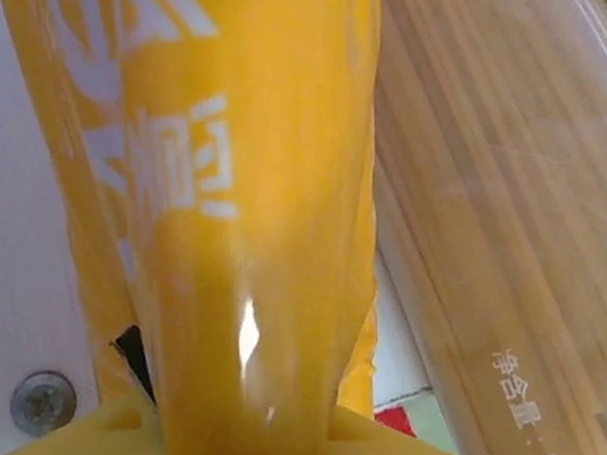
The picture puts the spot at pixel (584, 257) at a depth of 5.3 in.
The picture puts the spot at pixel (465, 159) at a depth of 5.5 in.
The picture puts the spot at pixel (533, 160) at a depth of 5.5 in.
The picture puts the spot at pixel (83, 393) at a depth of 4.9 in.
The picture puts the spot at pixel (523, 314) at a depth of 5.2 in.
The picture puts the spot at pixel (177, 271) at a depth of 2.2 in.
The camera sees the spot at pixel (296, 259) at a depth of 2.4 in.
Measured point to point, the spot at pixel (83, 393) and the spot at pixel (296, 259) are 3.3 in apart.
